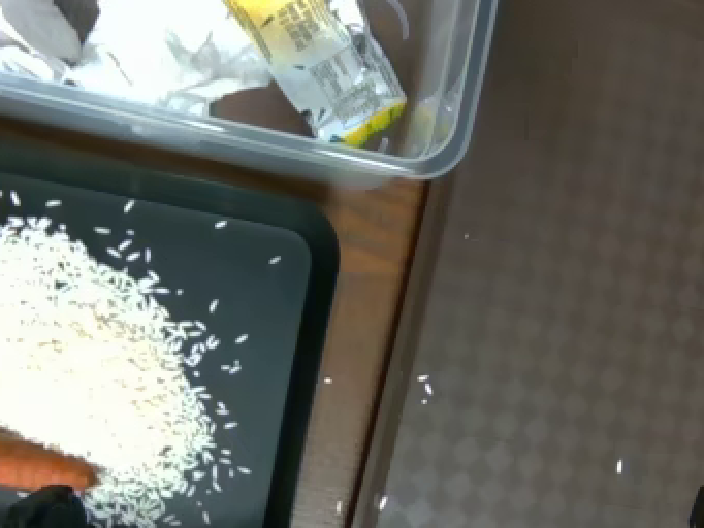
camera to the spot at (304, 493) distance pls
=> It's roughly 13.1 in from the lens.
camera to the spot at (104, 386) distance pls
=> It's roughly 12.7 in from the lens.
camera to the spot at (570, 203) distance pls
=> It's roughly 14.1 in from the lens.
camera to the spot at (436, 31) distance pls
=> It's roughly 13.1 in from the lens.
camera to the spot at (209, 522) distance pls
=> It's roughly 12.8 in from the lens.
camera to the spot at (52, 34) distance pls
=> It's roughly 12.4 in from the lens.
